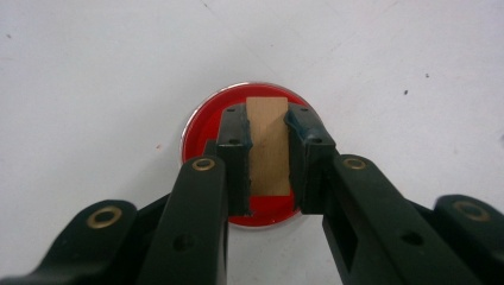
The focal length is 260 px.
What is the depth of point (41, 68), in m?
0.163
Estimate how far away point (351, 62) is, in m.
0.161
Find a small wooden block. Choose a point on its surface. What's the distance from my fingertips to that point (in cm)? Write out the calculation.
Where the fingertips would meet: pixel (263, 131), depth ≈ 10.8 cm
Small wooden block: pixel (269, 145), depth ≈ 10.3 cm
Forward = object depth - fingertip depth = 10.3 - 10.8 = -0.5 cm
Right of the fingertips ≈ 0.2 cm
Down from the fingertips ≈ 0.6 cm
Distance = √(forward² + right² + down²) = √((-0.5)² + 0.2² + 0.6²) = 0.8 cm
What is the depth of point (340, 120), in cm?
15.3
